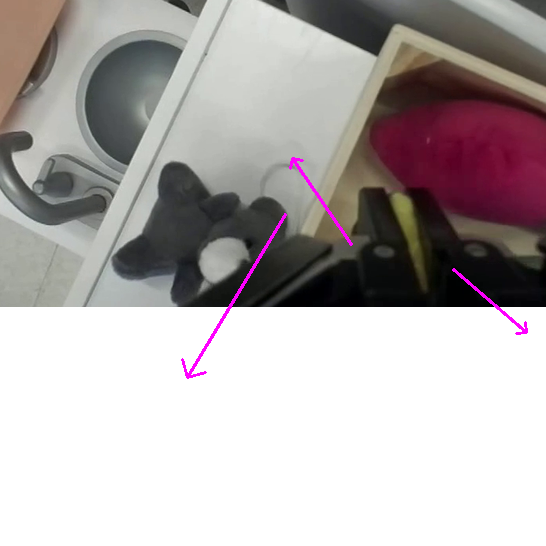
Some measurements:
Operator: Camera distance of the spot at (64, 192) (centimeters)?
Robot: 61.3
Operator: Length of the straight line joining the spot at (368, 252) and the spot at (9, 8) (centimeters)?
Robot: 60.4
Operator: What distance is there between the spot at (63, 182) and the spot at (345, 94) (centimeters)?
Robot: 44.7
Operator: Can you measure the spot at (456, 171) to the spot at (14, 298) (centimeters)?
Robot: 111.4
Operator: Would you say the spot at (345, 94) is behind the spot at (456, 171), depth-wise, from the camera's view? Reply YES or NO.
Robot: YES
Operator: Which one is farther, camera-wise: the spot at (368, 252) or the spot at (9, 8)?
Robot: spot at (9, 8)
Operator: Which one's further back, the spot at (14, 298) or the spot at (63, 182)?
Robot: spot at (14, 298)
